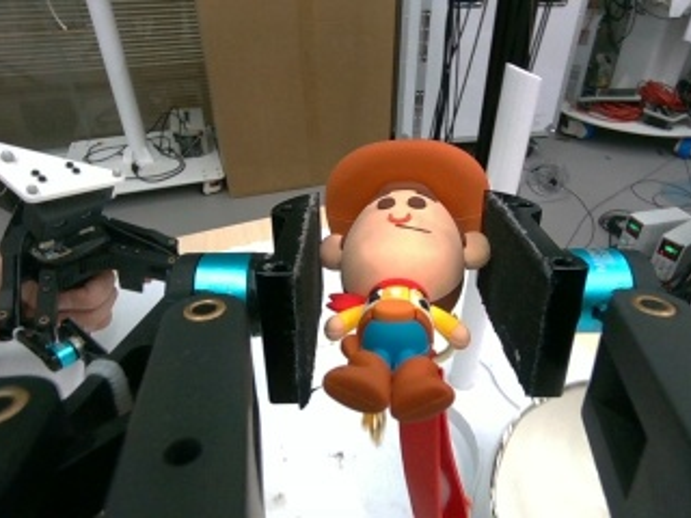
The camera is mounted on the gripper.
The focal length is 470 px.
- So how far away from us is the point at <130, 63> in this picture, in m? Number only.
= 2.29
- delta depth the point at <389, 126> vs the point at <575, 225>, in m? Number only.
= 0.28
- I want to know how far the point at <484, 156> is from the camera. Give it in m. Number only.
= 1.39
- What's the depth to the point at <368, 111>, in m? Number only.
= 2.02
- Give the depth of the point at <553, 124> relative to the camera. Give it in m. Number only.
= 2.33
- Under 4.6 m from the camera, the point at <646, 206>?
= yes
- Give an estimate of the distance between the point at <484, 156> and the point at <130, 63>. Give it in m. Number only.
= 1.82
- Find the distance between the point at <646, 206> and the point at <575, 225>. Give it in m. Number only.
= 0.39
